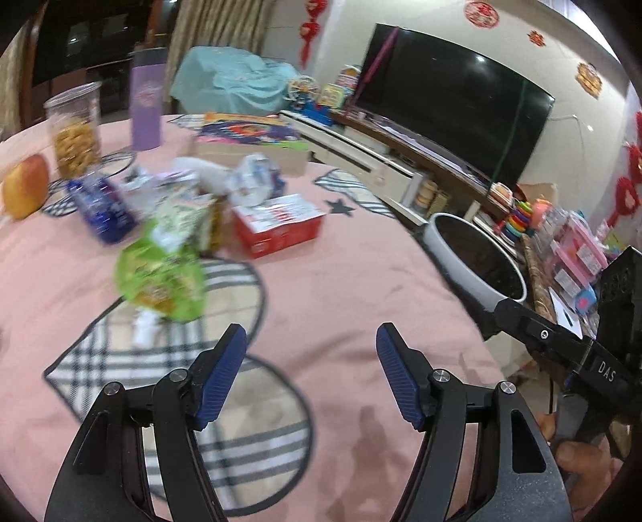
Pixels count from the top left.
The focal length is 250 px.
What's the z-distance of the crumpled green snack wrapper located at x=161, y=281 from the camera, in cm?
15.1 centimeters
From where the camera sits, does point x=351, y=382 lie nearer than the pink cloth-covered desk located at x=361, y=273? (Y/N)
Y
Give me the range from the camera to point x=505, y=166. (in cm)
95.8 centimeters
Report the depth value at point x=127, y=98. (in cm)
204.4 centimeters
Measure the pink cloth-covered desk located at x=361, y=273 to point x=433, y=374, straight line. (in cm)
18.2 centimeters
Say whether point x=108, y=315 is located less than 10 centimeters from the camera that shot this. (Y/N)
N
